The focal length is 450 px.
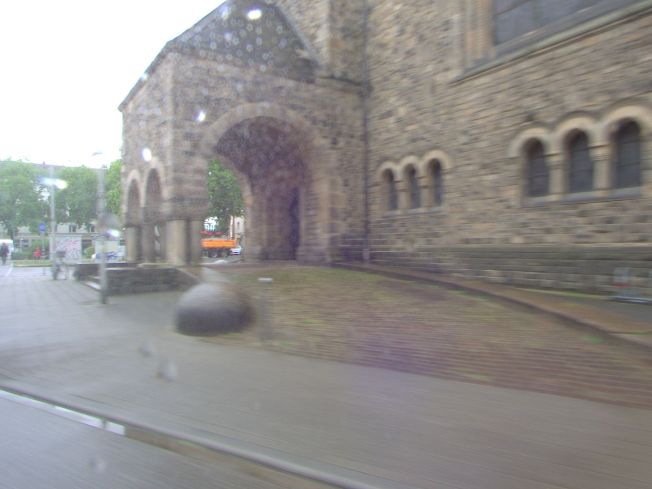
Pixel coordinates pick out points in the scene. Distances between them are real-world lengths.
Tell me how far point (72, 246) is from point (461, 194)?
30.3 metres

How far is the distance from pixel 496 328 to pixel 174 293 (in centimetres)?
806

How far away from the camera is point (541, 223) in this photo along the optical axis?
439 inches

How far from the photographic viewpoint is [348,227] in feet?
52.7

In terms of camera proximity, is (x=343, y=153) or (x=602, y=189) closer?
(x=602, y=189)

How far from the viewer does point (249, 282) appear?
11.4 meters

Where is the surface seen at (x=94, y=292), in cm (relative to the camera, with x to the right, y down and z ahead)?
(-634, 128, 1221)

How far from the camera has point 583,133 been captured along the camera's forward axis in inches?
423

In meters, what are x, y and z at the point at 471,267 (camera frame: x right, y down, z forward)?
(4.10, 0.63, 12.68)

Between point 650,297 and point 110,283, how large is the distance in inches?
487

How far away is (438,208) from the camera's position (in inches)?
554

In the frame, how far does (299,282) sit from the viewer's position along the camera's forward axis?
11.8 m

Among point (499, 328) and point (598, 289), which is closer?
point (499, 328)

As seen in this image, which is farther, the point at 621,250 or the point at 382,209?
the point at 382,209

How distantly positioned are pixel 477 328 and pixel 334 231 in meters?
9.13

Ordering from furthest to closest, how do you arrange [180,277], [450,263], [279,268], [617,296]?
[279,268] > [450,263] > [180,277] > [617,296]

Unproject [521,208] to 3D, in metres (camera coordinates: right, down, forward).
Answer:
(5.04, -0.90, 11.59)

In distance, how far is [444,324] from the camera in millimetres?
7132

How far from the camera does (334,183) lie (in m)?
15.8

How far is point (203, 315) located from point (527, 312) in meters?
5.35

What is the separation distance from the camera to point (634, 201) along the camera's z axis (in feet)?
31.2

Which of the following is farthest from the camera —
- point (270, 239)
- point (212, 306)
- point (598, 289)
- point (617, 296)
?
point (270, 239)

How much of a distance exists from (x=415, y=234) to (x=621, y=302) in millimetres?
6525
